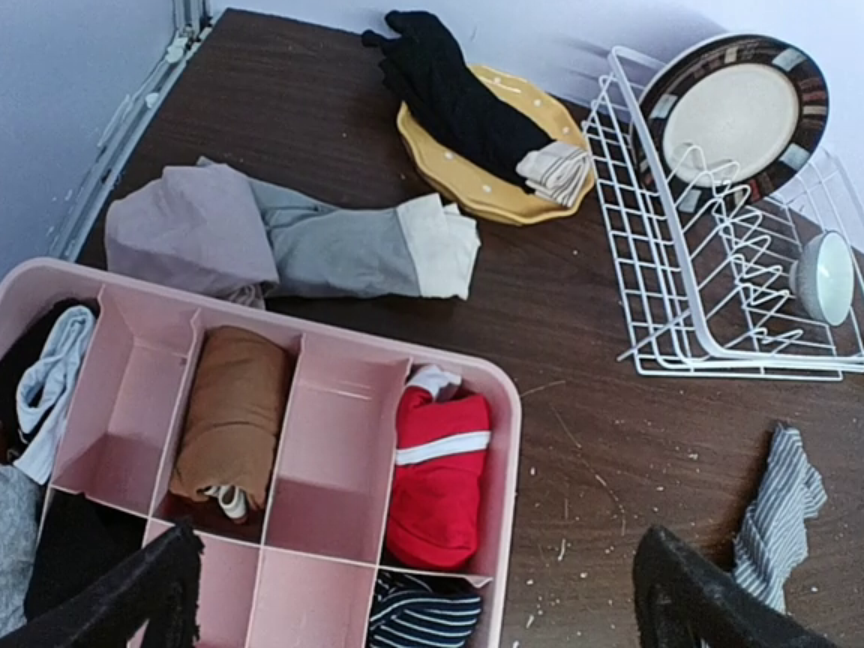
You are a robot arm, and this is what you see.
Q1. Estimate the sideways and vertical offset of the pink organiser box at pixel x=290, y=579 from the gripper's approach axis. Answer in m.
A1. 0.079m left, then 0.185m down

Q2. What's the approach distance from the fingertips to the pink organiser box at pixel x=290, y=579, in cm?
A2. 11.3cm

